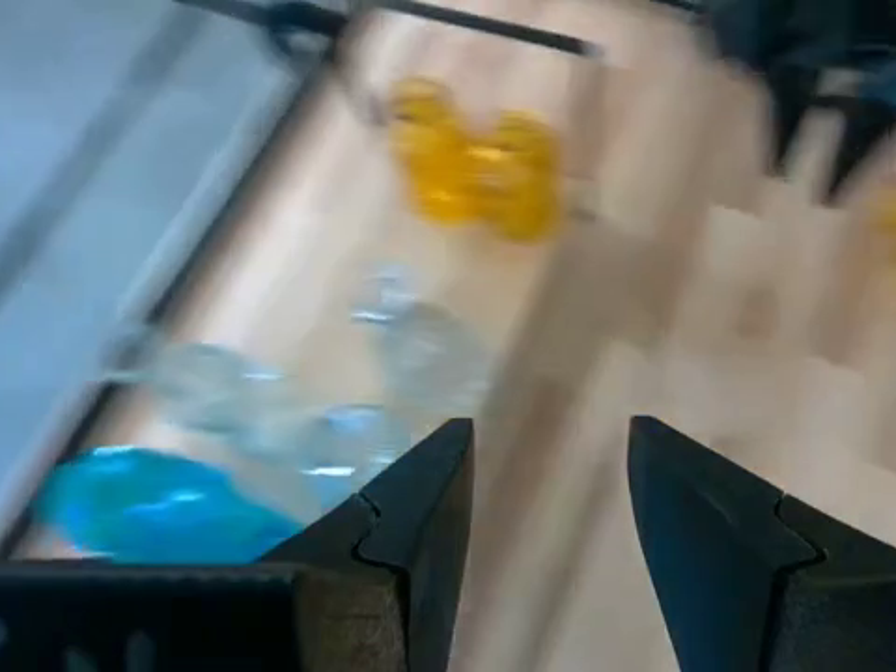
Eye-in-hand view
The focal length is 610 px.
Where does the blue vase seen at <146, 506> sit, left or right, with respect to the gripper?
left

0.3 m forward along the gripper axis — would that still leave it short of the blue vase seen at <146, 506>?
nope

